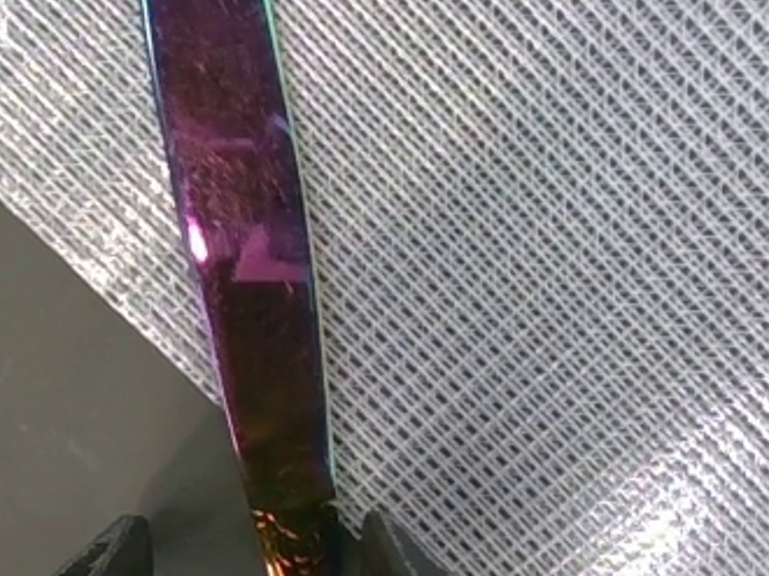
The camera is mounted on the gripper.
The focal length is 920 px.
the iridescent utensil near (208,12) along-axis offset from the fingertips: 4.4 centimetres
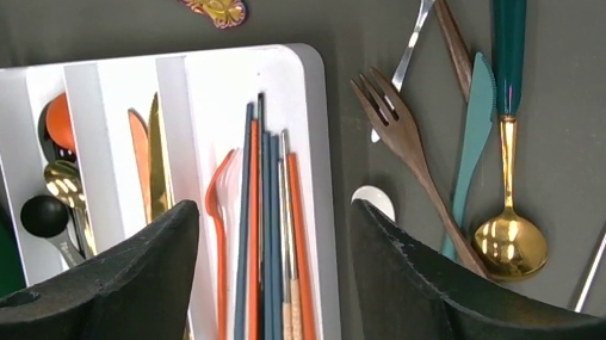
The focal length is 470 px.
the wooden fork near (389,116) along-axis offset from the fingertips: 10.7 centimetres
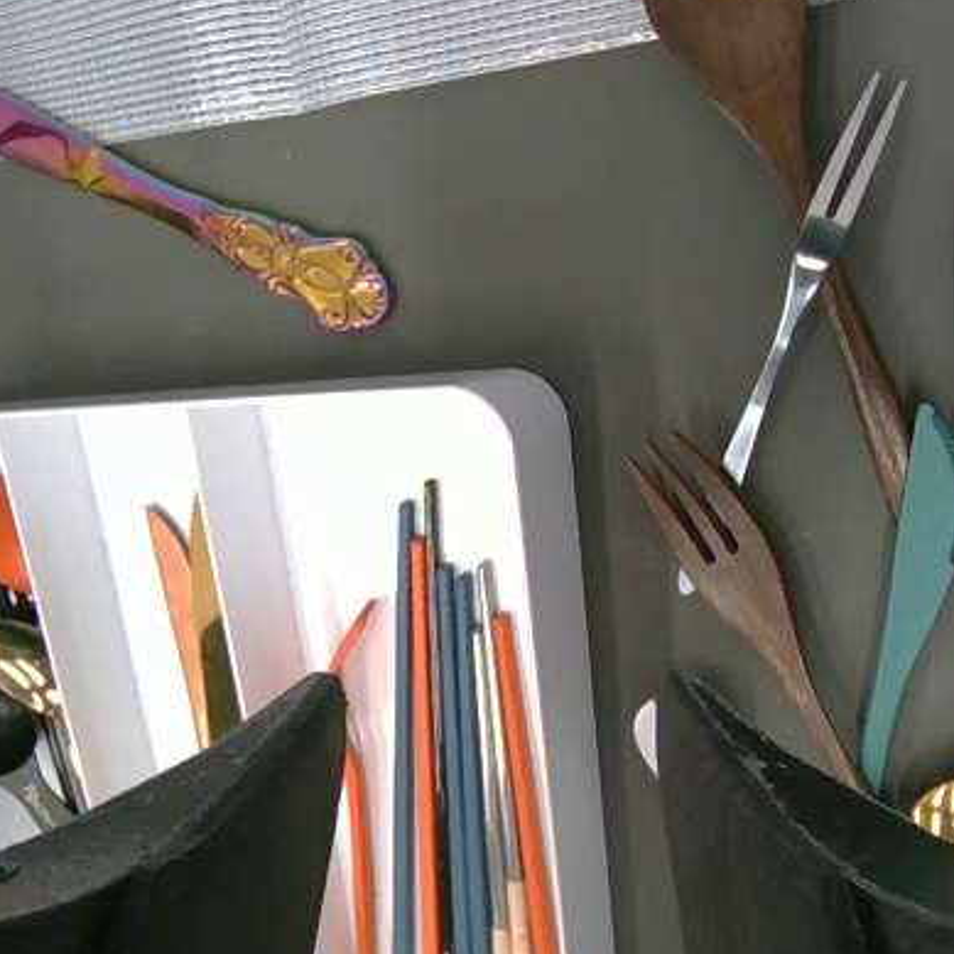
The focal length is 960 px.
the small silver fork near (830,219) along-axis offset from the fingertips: 11.3 centimetres
